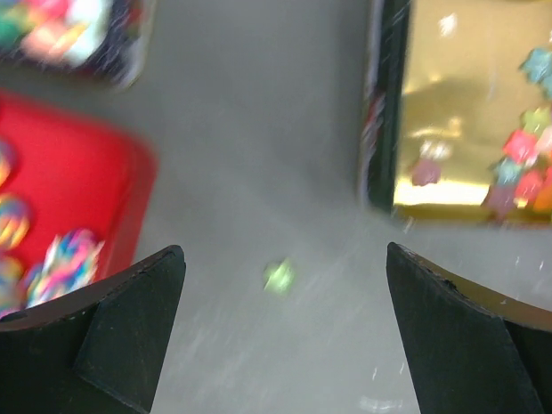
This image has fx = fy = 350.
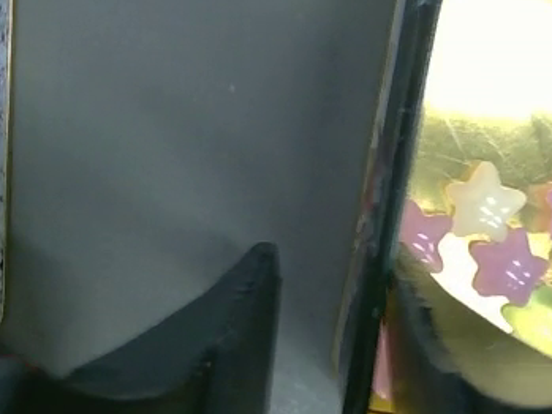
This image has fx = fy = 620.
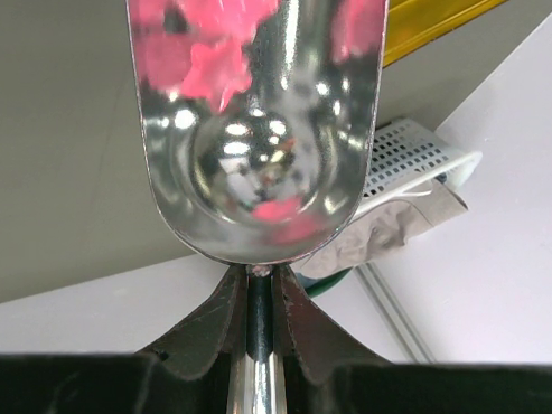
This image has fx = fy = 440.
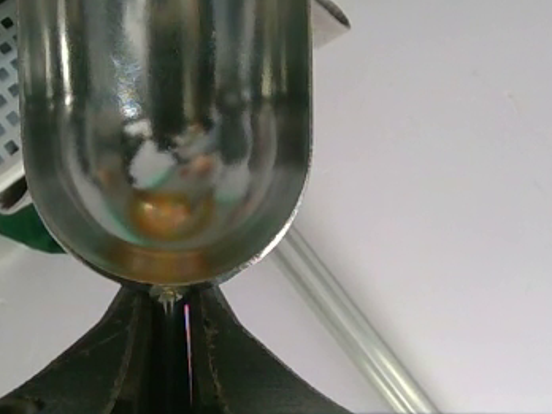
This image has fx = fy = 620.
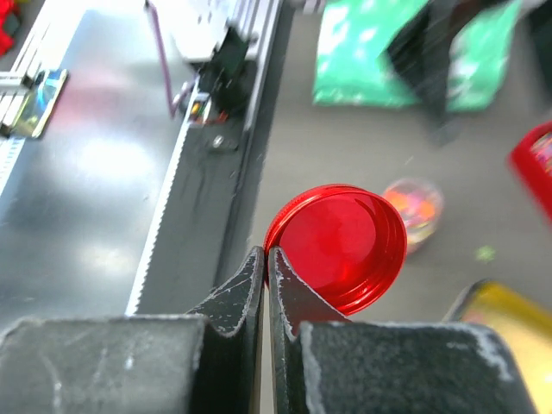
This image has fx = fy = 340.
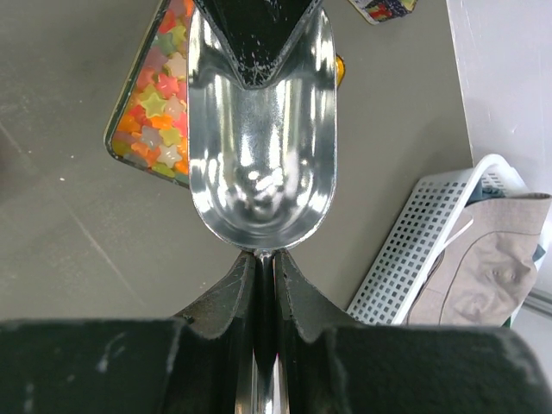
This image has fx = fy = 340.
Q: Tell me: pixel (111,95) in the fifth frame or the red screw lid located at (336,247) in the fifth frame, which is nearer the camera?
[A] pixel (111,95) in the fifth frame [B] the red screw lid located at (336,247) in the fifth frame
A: B
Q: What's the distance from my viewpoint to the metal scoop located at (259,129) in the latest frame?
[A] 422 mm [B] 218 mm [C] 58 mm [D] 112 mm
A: D
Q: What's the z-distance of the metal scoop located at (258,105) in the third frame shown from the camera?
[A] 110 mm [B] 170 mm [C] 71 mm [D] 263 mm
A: A
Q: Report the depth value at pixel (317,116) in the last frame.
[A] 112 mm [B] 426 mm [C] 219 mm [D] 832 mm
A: A
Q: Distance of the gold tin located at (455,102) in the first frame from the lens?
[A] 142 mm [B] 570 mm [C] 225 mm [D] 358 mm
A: C
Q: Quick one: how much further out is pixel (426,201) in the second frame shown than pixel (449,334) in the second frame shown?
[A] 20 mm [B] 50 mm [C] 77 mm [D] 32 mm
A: C
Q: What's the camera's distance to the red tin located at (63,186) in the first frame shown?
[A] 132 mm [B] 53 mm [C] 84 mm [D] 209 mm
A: D
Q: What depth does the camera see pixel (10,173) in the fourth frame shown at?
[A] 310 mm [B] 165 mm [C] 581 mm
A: A
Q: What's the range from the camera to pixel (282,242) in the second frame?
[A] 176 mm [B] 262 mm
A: A
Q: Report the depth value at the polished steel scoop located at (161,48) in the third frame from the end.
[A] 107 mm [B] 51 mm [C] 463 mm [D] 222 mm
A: A
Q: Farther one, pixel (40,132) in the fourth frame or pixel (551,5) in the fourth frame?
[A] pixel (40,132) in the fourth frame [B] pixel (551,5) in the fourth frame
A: B
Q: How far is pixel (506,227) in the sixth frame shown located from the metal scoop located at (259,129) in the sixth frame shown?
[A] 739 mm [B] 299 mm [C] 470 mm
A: C
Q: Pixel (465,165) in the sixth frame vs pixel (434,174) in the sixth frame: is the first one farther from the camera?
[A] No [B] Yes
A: B
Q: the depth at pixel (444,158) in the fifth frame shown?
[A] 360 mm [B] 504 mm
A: B
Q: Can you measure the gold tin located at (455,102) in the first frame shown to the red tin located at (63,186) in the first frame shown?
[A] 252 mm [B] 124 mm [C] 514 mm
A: A
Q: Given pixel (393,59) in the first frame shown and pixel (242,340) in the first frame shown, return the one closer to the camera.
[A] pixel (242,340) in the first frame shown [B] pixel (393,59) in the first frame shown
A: B
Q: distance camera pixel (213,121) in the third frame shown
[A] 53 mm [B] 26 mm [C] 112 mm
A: C
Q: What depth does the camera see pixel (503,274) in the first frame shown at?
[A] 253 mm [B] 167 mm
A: A
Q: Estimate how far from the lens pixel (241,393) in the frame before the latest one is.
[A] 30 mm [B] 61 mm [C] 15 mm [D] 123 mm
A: B
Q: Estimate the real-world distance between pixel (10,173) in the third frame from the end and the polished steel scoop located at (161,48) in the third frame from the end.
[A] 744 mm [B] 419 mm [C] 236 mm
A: C
